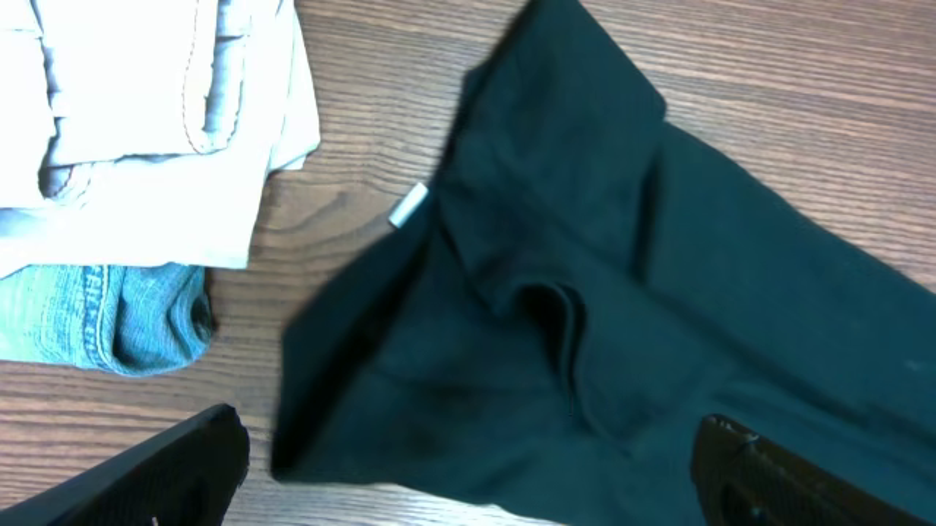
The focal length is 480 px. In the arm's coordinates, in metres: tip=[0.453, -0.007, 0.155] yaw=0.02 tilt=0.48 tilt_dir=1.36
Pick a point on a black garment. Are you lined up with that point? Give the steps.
Black garment: at (603, 298)
Going straight down, the gripper lands at: (432, 330)
Offset right in the picture ≈ 0.092 m
Offset up in the picture ≈ 0.017 m
Picture right, in the arm's axes = (cos(yaw), sin(yaw)) = (cos(0.02), sin(0.02)) = (1.000, 0.020)
Picture up, in the arm's axes = (-sin(yaw), cos(yaw)) = (-0.020, 1.000)
Move = offset right × picture right + offset up × picture up = 0.092 × (1.000, 0.020) + 0.017 × (-0.020, 1.000) = (0.092, 0.019) m
New position = tip + move = (0.453, -0.007) + (0.092, 0.019) = (0.545, 0.012) m
Distance to move = √(0.092² + 0.019²) = 0.094 m
Lined up (within 0.02 m)? 0.094 ≥ 0.02, so no
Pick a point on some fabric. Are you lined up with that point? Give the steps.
Fabric: at (108, 319)
Going straight down, the gripper lands at: (432, 330)
Offset right in the picture ≈ -0.141 m
Offset up in the picture ≈ 0.011 m
Picture right, in the arm's axes = (cos(yaw), sin(yaw)) = (cos(0.02), sin(0.02)) = (1.000, 0.020)
Picture up, in the arm's axes = (-sin(yaw), cos(yaw)) = (-0.020, 1.000)
Move = offset right × picture right + offset up × picture up = -0.141 × (1.000, 0.020) + 0.011 × (-0.020, 1.000) = (-0.141, 0.008) m
New position = tip + move = (0.453, -0.007) + (-0.141, 0.008) = (0.312, 0.001) m
Distance to move = √((-0.141)² + 0.008²) = 0.141 m
Lined up (within 0.02 m)? 0.141 ≥ 0.02, so no
